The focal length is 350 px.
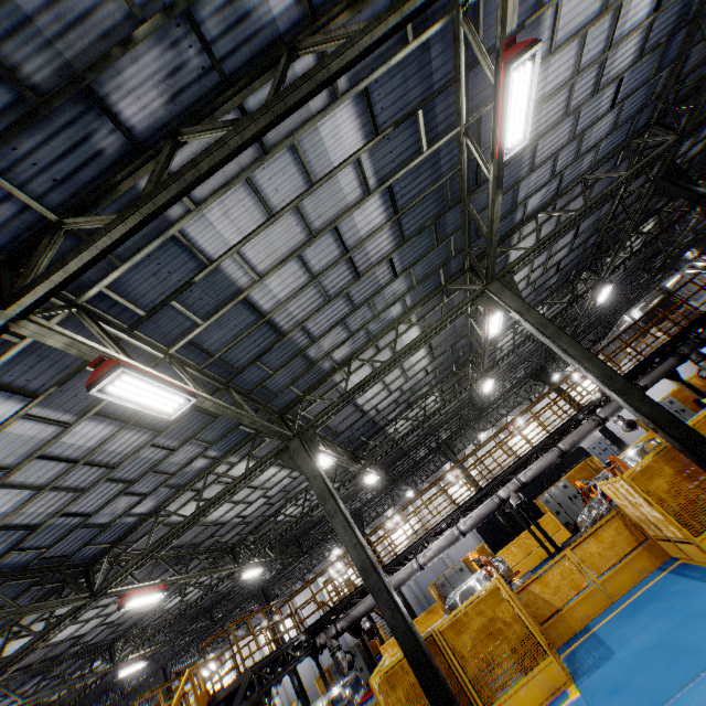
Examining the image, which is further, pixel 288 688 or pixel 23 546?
pixel 288 688

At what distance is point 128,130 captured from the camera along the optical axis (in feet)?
14.6

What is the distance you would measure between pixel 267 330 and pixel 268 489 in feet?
31.0

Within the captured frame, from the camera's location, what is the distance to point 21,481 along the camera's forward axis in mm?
7398

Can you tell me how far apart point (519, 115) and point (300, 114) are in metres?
3.61

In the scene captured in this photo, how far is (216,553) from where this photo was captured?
17.3 m

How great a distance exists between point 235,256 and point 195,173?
2.36 meters

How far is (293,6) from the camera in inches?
177

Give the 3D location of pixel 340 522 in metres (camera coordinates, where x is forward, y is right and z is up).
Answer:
(9.12, -0.33, -4.38)

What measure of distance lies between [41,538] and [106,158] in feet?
32.3

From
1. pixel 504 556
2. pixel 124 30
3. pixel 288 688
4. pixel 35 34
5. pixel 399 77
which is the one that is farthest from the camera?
pixel 288 688

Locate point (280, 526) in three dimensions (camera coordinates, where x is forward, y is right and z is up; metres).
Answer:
(20.14, -4.12, -9.91)

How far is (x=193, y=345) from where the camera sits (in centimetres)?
734

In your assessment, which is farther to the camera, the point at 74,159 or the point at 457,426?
the point at 457,426

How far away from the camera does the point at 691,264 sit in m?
22.8

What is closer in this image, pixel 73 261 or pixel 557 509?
pixel 73 261

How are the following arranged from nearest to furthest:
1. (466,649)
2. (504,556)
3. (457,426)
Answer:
(466,649) → (504,556) → (457,426)

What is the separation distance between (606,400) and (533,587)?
8.29 metres

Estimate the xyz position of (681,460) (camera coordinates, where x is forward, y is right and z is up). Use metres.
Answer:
(8.59, 7.99, -2.62)

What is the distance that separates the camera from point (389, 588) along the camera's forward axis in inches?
328

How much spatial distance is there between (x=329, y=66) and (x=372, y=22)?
789 mm

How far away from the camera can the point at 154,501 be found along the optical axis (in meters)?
10.9

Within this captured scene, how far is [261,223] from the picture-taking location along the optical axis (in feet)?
20.8
